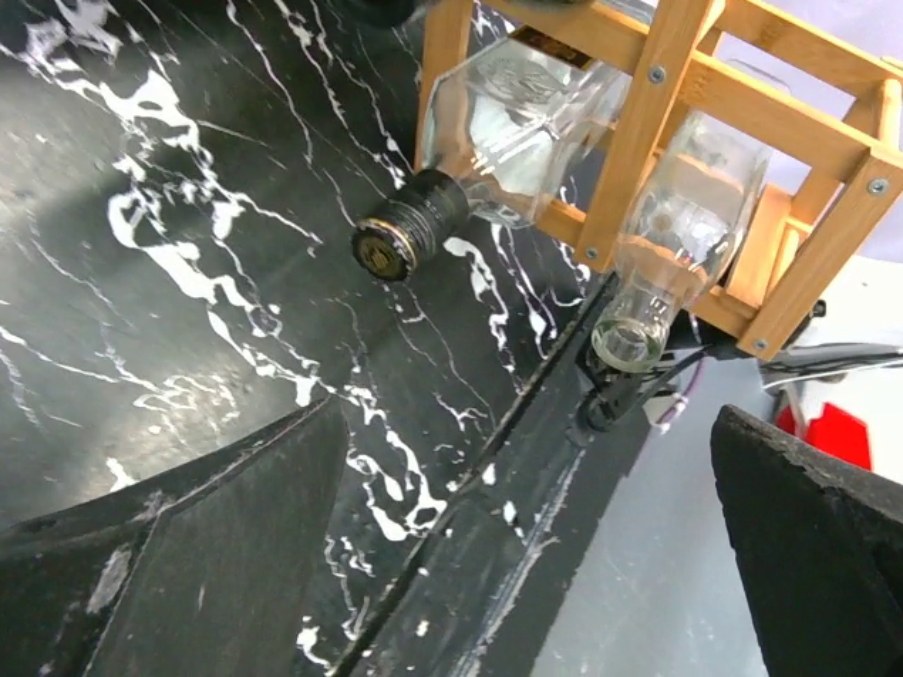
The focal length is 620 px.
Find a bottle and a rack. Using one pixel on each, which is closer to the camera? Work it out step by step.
Bottle: at (680, 236), depth ≈ 28.1 cm
Rack: at (755, 300), depth ≈ 32.9 cm
Comparison: 28.1 < 32.9
Closer: bottle
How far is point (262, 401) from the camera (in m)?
0.271
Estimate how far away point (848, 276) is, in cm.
44.1
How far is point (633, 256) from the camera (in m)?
0.287
